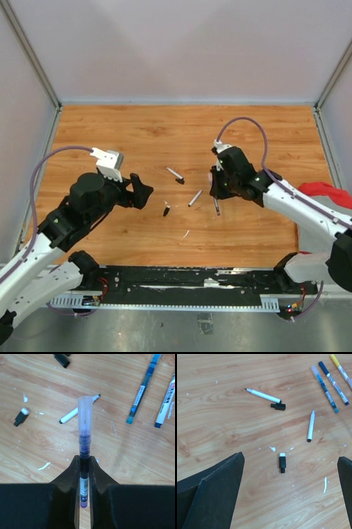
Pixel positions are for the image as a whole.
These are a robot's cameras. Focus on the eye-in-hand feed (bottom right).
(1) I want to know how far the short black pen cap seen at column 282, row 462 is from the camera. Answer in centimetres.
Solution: 36.5 cm
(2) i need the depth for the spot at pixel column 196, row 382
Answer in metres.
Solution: 0.397 m
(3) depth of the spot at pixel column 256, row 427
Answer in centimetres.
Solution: 39.0 cm
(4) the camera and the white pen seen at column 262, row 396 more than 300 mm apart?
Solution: yes
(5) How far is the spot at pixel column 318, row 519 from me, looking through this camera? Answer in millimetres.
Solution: 354 mm
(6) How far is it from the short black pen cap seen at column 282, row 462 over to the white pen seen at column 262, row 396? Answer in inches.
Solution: 6.2 in
